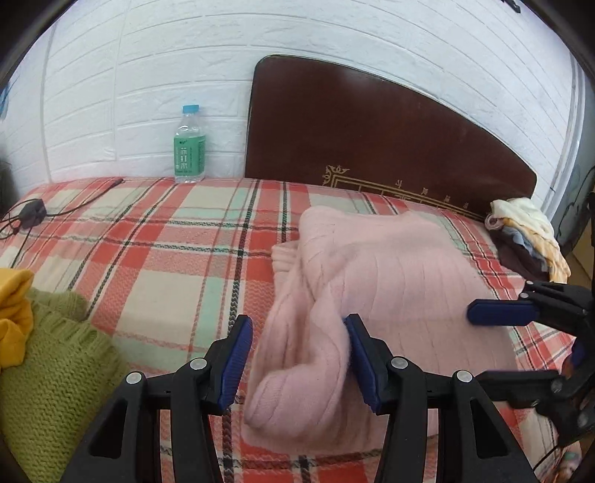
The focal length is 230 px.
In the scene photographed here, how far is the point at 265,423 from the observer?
3.08 inches

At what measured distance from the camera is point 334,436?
0.283ft

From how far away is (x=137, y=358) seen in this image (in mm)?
136

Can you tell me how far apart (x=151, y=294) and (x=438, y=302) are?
0.792 feet

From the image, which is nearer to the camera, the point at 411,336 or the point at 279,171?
the point at 411,336

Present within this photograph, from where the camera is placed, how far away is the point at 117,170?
0.383 meters

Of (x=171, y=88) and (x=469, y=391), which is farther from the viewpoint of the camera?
(x=171, y=88)

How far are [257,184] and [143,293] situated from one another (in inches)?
10.89

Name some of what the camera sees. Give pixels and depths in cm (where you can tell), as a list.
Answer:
- plaid bed cover [167, 260]: 21.9 cm
- dark headboard [372, 138]: 38.1 cm
- pink knit sweater [391, 282]: 14.3 cm
- water bottle [189, 147]
- charger cable [34, 214]
- green knit garment [52, 372]

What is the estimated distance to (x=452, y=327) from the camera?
127 millimetres

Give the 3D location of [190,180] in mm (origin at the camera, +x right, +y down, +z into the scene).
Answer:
(-201, -150, 377)

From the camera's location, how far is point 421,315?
0.136 meters

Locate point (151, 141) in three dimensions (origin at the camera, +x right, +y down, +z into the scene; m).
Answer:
(-0.310, -0.251, 0.361)

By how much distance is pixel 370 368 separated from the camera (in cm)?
7.6

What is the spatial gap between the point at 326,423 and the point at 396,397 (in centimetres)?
3.9

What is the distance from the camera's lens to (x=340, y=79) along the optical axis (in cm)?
30.8

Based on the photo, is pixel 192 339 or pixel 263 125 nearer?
pixel 192 339

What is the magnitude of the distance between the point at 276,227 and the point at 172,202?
6.82 inches
